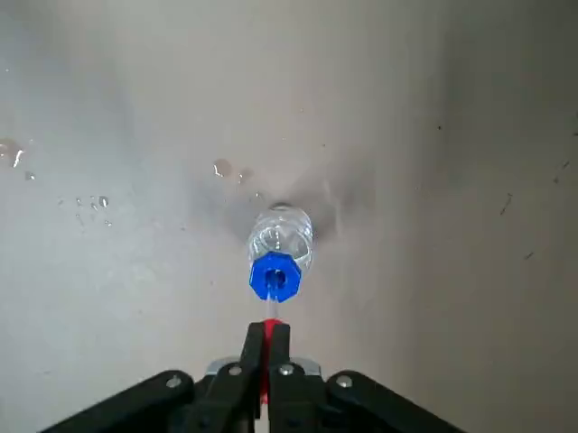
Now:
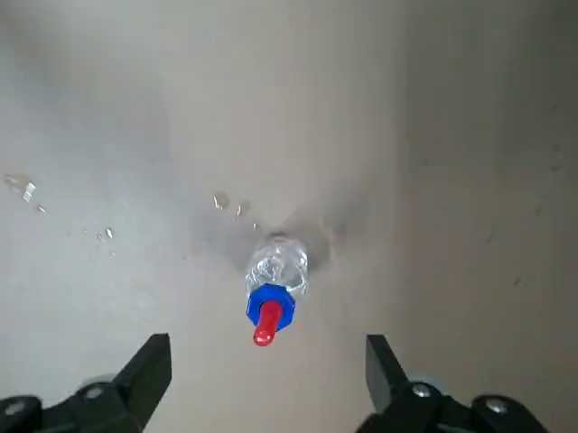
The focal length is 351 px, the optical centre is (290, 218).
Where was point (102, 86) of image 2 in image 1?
[92, 42]
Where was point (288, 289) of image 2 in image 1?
[293, 258]
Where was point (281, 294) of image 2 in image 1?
[286, 263]
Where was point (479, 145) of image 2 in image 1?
[495, 110]
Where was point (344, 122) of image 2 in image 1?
[353, 84]
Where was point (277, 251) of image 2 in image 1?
[281, 219]
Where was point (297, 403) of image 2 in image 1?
hidden
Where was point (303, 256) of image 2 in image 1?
[308, 226]
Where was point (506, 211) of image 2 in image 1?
[520, 181]
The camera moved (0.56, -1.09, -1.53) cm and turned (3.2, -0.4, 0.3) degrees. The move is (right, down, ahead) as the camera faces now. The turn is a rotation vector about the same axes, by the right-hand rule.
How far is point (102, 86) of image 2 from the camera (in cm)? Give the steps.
Same point in image 1: (92, 42)
Lens distortion: small
With the camera's turn undone = (92, 42) rotated by (-3.2, 0.4, -0.3) degrees = (99, 67)
Shift in y = 67 - 86 = -19 px
Pixels from centre = 67 - 218 = -151 px
Depth = (focal length * move down - pixels from centre * move ahead) / shift = (351 * (-1.09) - (-151) * (-1.53)) / (-19) = (-382.59 - 231.03) / (-19) = -613.62 / (-19) = 32.3 cm
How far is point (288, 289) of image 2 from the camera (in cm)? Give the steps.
Same point in image 1: (293, 258)
Lens distortion: small
With the camera's turn undone = (293, 258) rotated by (-3.2, 0.4, -0.3) degrees = (296, 278)
Shift in y = 278 - 289 = -11 px
Pixels from centre = 278 - 218 = 60 px
Depth = (focal length * move down - pixels from centre * move ahead) / shift = (351 * (-1.09) - 60 * (-1.53)) / (-11) = (-382.59 - (-91.8)) / (-11) = -290.79 / (-11) = 26.4 cm
